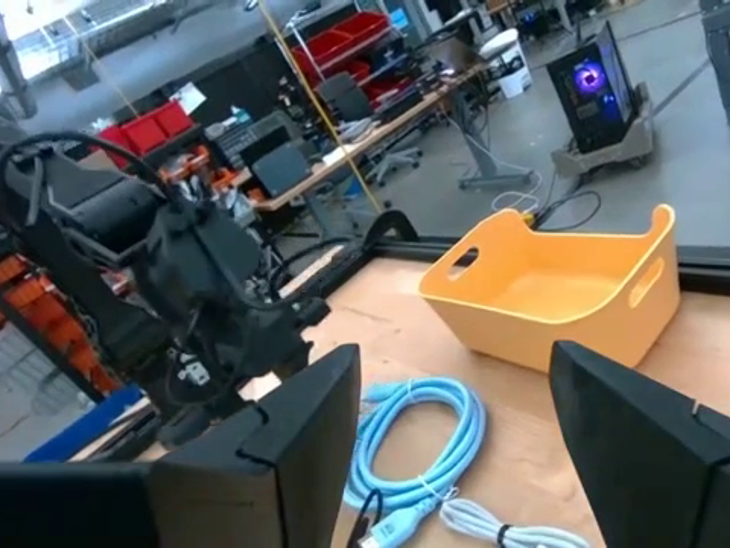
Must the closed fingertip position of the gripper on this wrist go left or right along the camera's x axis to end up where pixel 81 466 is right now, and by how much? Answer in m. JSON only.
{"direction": "left", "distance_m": 0.040}

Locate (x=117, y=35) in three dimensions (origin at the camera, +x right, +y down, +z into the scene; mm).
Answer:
(-1978, -1917, 4130)

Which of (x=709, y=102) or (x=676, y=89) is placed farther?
(x=676, y=89)

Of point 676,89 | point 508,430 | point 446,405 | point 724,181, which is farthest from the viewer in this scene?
point 676,89

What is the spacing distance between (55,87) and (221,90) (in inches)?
50.25

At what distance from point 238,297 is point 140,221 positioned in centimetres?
11.5

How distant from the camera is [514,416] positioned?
14.68 inches

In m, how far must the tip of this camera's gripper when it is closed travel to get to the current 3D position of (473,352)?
0.375

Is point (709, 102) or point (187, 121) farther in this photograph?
point (709, 102)

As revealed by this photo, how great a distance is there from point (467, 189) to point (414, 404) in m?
3.162

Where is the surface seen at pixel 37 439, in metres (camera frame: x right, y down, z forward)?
(-2.384, 1.208, 3.788)

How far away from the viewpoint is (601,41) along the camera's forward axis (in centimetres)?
223.6

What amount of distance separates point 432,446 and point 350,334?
0.261 metres

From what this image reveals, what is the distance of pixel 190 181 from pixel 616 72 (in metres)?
2.111

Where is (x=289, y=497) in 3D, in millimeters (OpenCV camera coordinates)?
(-9, 28, 63)

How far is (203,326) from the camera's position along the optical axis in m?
0.394

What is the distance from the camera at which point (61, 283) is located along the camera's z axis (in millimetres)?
595

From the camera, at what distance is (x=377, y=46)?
4.293 m

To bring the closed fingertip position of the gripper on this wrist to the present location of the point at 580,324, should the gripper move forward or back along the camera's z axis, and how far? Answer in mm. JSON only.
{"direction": "forward", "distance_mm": 199}

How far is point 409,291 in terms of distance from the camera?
0.651 metres

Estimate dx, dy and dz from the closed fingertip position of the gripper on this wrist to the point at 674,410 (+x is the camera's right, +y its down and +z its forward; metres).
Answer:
(0.025, 0.001, -0.041)

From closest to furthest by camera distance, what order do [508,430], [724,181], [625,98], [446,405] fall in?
[508,430] → [446,405] → [724,181] → [625,98]

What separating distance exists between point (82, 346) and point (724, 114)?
134.78 inches

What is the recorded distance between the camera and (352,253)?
0.830m

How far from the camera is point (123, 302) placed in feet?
2.082

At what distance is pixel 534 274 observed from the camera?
1.653ft

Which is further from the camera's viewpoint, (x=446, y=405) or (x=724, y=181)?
(x=724, y=181)
